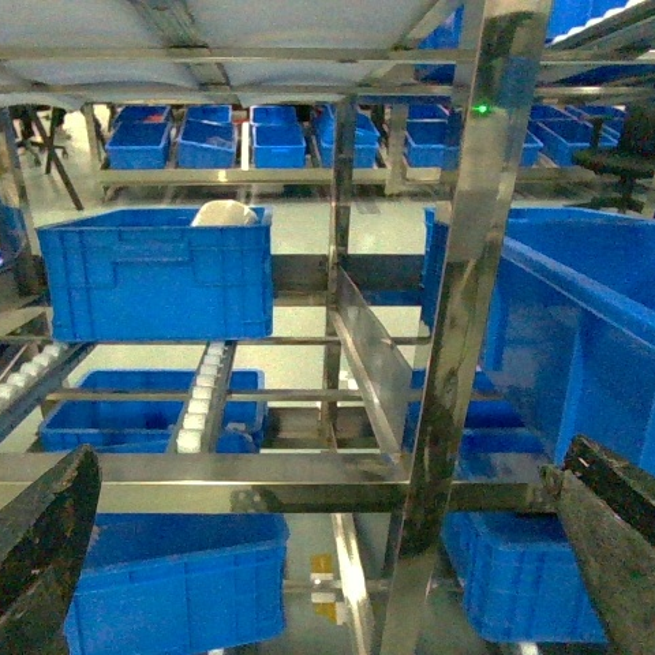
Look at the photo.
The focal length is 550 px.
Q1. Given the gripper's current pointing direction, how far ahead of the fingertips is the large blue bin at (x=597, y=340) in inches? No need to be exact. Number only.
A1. 11

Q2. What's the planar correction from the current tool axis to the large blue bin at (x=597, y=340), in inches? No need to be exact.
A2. 9 to the right, 5 down

